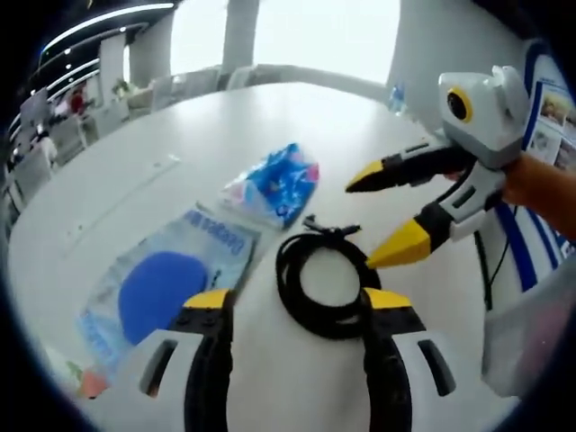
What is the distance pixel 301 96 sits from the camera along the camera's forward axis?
0.88 metres

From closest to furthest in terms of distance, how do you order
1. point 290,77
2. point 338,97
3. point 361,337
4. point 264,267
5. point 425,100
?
1. point 361,337
2. point 264,267
3. point 338,97
4. point 425,100
5. point 290,77

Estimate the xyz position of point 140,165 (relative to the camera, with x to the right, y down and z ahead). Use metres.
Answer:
(-0.320, -0.095, 0.291)

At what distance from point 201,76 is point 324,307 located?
8.046 feet

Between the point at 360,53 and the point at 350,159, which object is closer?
the point at 350,159

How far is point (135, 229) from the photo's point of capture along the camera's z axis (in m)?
0.18

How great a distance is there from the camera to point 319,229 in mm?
210

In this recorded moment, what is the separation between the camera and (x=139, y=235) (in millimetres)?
180

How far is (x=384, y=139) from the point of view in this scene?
0.53 metres

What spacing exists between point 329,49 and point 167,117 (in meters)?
2.00

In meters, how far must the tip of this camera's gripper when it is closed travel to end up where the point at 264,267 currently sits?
0.06

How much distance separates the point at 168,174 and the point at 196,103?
614 mm

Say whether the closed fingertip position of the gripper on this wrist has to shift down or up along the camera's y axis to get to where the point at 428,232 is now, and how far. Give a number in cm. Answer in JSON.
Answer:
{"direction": "up", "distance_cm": 3.7}

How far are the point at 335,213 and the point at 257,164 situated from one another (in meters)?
0.16

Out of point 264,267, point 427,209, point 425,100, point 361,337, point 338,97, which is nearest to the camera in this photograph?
point 427,209

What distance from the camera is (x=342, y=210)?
0.840 ft

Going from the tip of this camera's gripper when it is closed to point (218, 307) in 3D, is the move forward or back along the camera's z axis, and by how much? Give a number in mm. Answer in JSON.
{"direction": "back", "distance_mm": 40}

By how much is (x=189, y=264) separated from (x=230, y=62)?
3.12m

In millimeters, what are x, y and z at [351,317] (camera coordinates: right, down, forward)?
(50, 95, 148)

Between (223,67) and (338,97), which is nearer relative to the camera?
(338,97)

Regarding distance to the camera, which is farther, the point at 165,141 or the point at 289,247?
the point at 165,141

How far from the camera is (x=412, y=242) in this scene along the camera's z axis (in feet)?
0.35

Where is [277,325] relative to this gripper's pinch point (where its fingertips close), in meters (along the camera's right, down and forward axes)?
(-0.013, 0.046, 0.016)

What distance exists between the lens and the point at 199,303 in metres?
0.09

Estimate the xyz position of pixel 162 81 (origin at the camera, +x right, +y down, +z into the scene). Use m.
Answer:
(-1.621, -1.578, 1.483)

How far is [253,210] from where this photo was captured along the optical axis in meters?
0.22

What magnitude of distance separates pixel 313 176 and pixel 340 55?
2161mm
